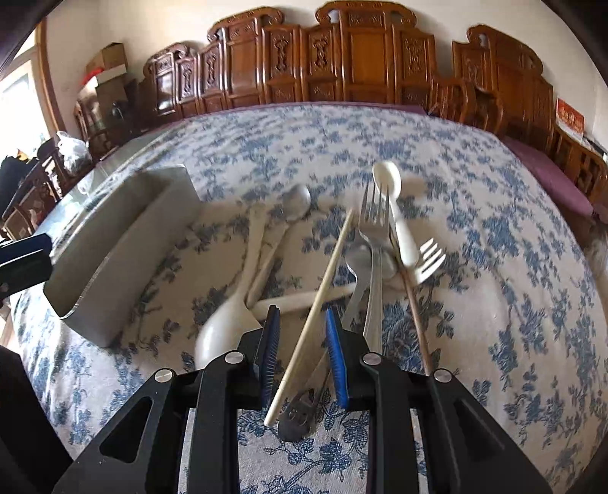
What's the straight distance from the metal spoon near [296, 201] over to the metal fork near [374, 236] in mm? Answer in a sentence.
distance from the metal spoon near [296, 201] to the metal fork near [374, 236] is roughly 95 mm

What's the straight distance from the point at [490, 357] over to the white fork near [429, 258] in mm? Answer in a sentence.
distance from the point at [490, 357] to the white fork near [429, 258] is roughly 90 mm

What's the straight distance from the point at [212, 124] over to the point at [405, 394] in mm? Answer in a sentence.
distance from the point at [212, 124] to the point at [405, 394] is roughly 693 mm

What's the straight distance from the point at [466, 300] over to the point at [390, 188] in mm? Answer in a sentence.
distance from the point at [466, 300] to the point at [390, 188] is roughly 146 mm

